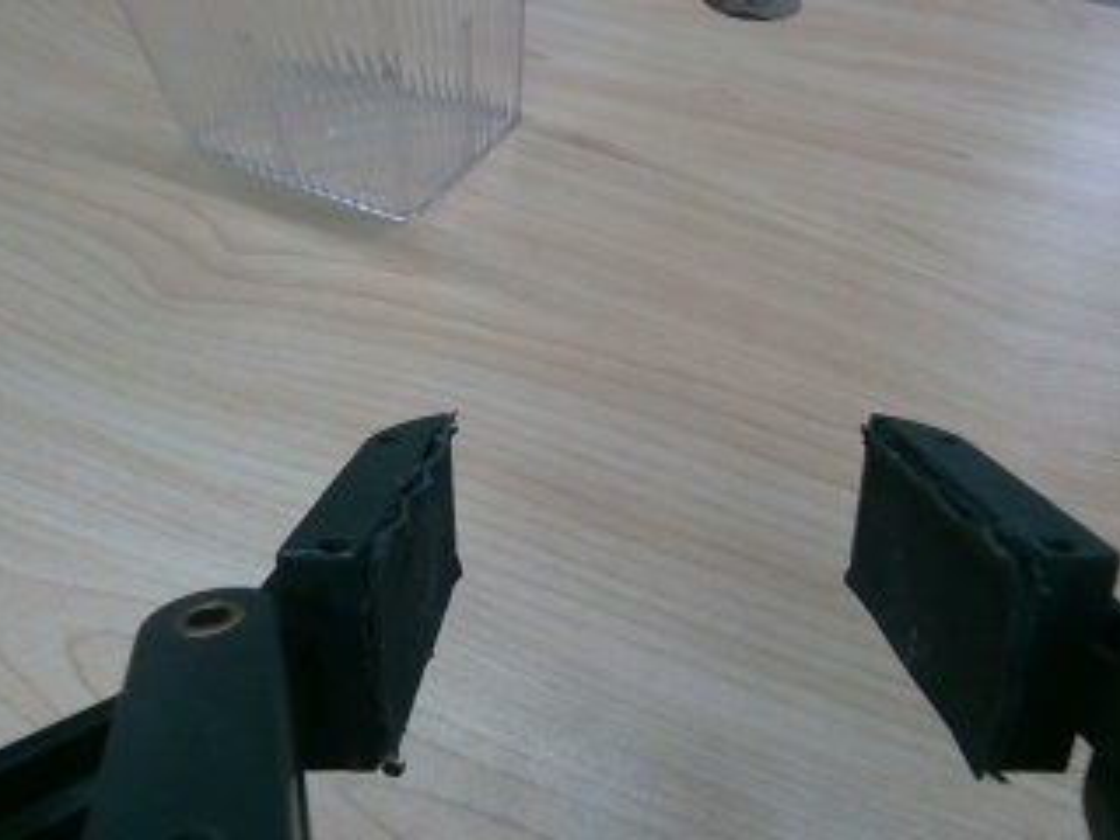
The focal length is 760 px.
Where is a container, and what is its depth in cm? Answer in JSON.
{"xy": [337, 96], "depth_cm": 22.0}
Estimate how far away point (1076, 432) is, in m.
0.205
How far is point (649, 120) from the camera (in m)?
0.294
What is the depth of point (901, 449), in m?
0.096
